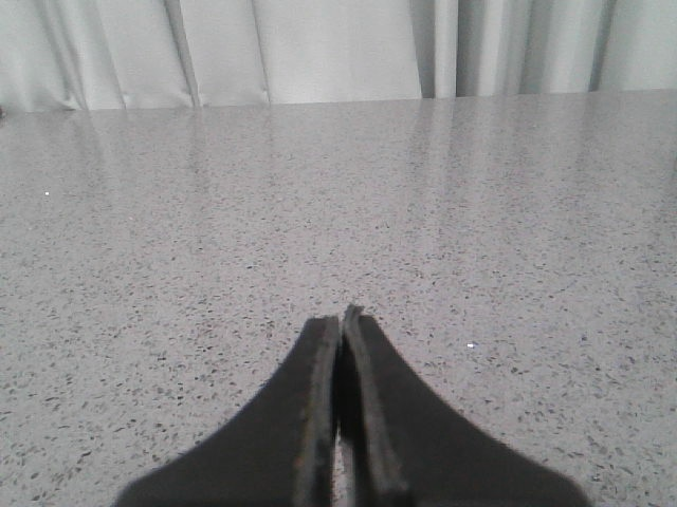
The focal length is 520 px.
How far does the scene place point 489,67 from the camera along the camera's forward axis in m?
0.661

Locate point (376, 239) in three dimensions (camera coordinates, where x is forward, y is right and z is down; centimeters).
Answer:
(31.9, 2.3, 0.6)

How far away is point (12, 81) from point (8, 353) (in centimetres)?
52.9

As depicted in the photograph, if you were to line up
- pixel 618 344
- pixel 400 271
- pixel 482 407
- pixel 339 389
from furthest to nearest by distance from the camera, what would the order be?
pixel 400 271
pixel 618 344
pixel 482 407
pixel 339 389

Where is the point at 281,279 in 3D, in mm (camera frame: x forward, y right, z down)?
(280, -31, 27)

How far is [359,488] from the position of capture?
0.259 ft

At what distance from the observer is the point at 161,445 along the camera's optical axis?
18.4cm

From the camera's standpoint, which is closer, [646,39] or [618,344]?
[618,344]

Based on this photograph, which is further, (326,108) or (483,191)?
(326,108)

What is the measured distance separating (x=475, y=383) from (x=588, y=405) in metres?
0.041

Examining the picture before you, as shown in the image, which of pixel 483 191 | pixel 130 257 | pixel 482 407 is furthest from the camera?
pixel 483 191

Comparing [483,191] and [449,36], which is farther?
[449,36]

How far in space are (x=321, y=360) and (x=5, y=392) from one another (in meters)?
0.181

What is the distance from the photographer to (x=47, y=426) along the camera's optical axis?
193 mm

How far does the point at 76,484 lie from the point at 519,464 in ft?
0.534

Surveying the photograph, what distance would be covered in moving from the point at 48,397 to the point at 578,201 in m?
0.330

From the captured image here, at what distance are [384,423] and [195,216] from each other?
0.309 meters

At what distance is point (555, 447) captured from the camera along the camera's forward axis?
0.179 metres

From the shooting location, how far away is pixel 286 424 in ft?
0.229

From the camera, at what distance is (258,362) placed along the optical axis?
0.725 feet

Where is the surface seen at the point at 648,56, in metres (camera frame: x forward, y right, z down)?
(0.660, 0.390, -0.219)

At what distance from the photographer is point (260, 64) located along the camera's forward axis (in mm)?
634

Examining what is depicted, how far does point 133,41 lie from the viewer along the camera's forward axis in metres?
0.612
